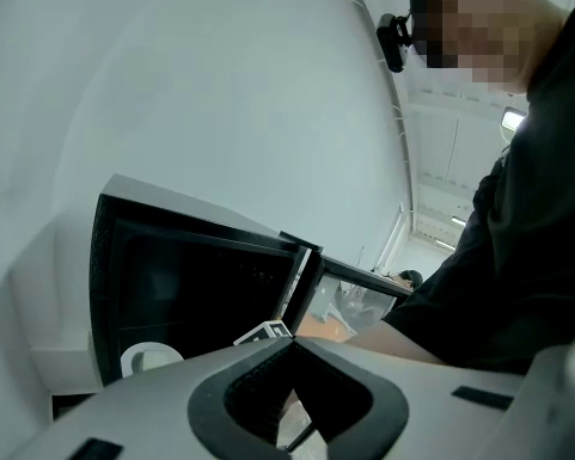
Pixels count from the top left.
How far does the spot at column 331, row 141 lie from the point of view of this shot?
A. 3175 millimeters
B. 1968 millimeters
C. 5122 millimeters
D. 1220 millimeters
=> D
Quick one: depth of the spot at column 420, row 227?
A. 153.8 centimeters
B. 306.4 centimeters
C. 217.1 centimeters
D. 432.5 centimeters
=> D
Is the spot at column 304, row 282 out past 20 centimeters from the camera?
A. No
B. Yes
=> B
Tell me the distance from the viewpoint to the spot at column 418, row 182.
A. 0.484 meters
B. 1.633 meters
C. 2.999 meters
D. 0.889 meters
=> C
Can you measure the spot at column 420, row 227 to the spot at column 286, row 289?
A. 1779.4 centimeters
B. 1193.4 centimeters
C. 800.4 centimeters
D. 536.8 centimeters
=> D
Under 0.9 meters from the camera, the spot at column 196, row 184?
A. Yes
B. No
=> A
